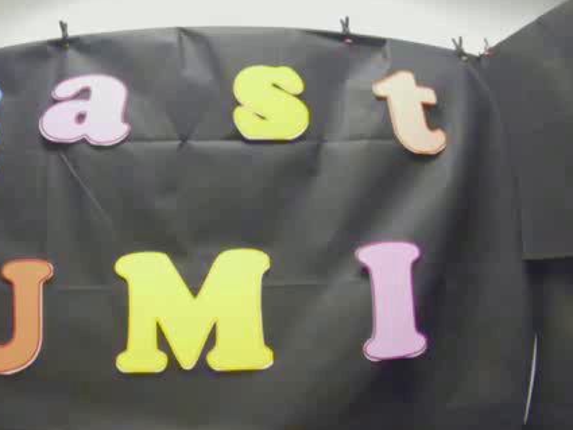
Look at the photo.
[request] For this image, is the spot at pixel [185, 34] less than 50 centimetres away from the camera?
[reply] No
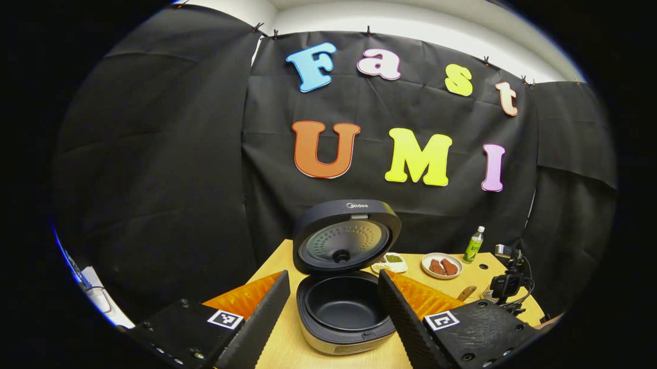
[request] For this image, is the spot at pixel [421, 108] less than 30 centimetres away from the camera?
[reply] No
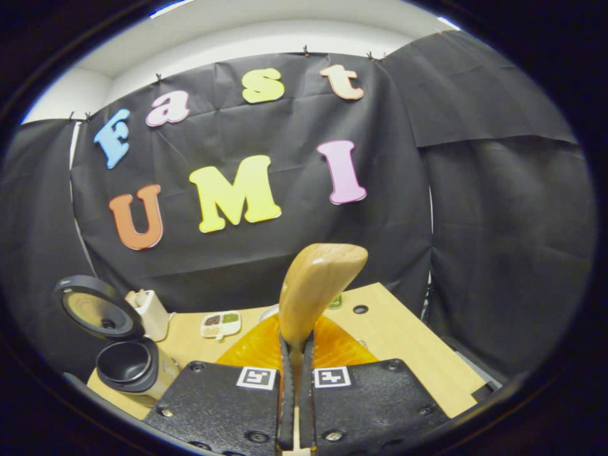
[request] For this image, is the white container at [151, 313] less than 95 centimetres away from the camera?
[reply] Yes
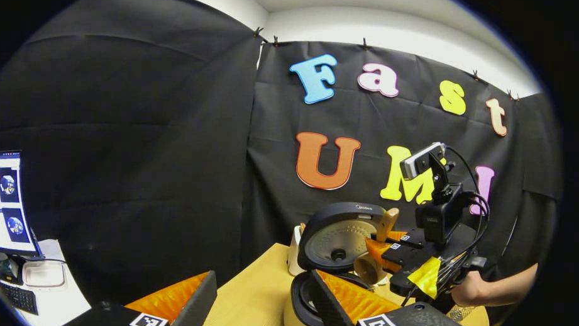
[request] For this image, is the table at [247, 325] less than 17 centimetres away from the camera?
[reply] No
